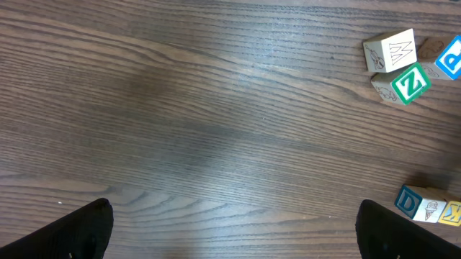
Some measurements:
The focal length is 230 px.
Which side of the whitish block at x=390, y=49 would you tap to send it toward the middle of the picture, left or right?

Right

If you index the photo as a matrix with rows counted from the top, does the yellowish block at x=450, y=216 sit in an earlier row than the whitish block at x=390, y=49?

No

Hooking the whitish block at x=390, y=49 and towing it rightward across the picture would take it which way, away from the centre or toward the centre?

Away from the centre

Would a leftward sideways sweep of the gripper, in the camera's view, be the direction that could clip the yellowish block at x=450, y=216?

No

